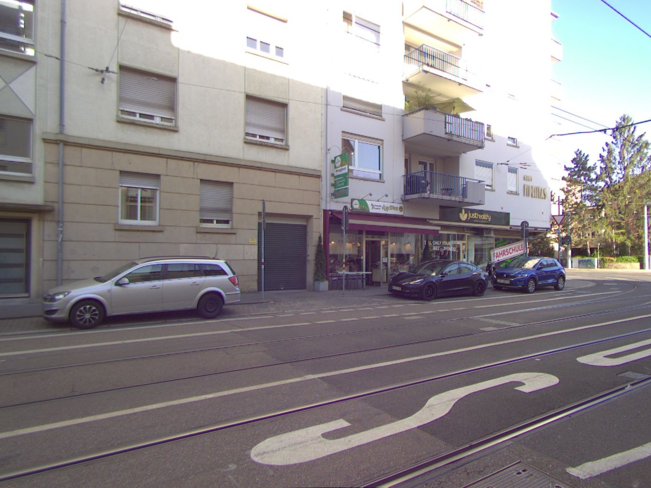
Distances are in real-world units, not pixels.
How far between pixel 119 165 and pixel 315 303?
745cm

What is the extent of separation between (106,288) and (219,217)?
6.24 meters

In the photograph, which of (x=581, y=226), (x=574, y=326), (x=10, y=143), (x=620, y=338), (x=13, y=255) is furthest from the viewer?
(x=581, y=226)

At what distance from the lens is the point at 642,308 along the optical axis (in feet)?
34.8

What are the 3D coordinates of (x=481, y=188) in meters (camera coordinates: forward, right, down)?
(20.00, 7.90, -2.70)

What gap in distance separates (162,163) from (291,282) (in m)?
6.43

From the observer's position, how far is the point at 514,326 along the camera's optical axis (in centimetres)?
810

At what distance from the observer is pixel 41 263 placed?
1174cm

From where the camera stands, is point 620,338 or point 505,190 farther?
point 505,190

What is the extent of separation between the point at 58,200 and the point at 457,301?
1259cm

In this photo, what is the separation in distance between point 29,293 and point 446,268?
48.4 ft

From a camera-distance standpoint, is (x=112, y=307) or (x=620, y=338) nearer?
(x=620, y=338)

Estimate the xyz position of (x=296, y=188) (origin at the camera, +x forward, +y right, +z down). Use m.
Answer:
(16.12, -1.14, -2.15)

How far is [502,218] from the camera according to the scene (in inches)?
916

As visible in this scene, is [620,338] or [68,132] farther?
[68,132]

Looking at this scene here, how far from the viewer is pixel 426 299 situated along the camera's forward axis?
13805 mm

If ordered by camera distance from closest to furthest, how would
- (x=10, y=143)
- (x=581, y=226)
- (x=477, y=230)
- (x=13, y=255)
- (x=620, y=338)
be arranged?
1. (x=620, y=338)
2. (x=13, y=255)
3. (x=10, y=143)
4. (x=477, y=230)
5. (x=581, y=226)

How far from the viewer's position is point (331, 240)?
18.0 metres

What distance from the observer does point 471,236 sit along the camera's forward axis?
24.5 m

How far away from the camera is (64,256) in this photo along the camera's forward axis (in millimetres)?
12020

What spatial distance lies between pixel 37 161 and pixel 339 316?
965 centimetres

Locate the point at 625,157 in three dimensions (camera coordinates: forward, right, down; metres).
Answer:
(51.05, 39.11, -10.76)

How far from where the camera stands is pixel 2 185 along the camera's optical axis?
1136 centimetres
